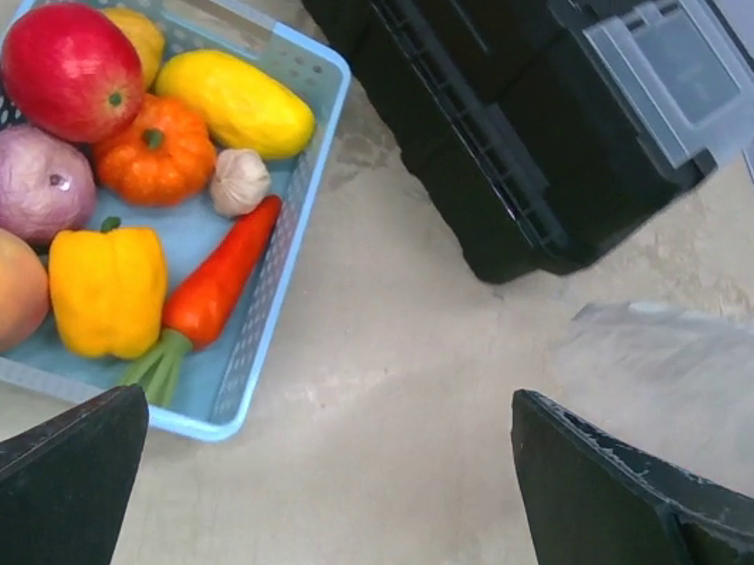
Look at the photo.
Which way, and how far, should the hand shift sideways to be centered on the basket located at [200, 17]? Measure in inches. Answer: 4.2 inches to the left to line up with the basket located at [200, 17].
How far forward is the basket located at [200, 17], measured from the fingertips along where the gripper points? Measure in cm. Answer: 36.4 centimeters or so.
